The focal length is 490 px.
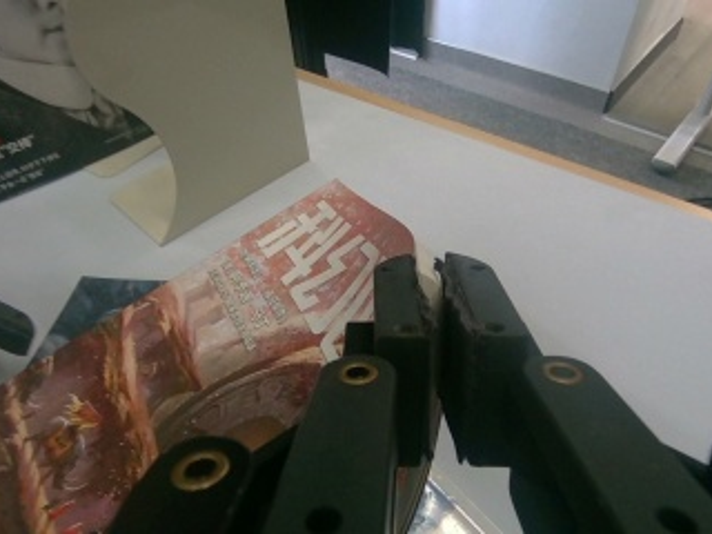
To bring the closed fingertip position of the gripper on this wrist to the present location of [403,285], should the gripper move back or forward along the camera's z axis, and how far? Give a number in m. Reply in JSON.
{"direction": "back", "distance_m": 0.018}

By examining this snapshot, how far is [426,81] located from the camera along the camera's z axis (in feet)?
6.000

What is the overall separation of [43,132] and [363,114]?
261 mm

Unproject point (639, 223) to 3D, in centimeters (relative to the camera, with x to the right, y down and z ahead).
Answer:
(19.9, -3.0, 32.6)

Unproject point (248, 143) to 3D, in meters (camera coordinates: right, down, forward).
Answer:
(-0.076, -0.088, 0.348)

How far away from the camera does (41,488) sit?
191 mm

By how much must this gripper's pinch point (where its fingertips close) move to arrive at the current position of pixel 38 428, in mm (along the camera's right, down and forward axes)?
(-148, 61, 97)

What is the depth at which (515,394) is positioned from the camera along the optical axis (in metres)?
0.071

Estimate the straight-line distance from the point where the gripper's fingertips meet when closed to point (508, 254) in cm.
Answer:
21.9

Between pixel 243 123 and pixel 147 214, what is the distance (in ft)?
0.331

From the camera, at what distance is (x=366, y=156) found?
1.315ft

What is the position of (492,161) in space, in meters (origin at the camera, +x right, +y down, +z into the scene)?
(0.111, -0.086, 0.385)

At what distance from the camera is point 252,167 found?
0.363 metres

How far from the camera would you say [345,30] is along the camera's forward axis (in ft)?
4.804

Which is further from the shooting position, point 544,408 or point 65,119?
point 65,119

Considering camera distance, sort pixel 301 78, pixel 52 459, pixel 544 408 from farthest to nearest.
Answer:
1. pixel 301 78
2. pixel 52 459
3. pixel 544 408

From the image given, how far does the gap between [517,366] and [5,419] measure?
23.2 cm

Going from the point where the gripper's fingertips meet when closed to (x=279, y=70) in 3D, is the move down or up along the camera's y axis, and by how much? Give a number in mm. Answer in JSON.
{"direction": "up", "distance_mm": 141}

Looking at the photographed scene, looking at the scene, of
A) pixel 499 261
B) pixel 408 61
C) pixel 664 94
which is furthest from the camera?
pixel 408 61

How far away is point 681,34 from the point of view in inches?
77.47

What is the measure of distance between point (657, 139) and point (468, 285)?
66.81 inches

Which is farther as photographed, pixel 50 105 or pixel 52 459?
pixel 50 105

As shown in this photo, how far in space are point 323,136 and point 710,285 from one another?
31.2 cm

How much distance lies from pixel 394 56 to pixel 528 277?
1909mm

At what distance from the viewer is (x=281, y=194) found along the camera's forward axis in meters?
0.373

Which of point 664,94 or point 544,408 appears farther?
point 664,94

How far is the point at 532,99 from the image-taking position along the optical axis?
65.89 inches
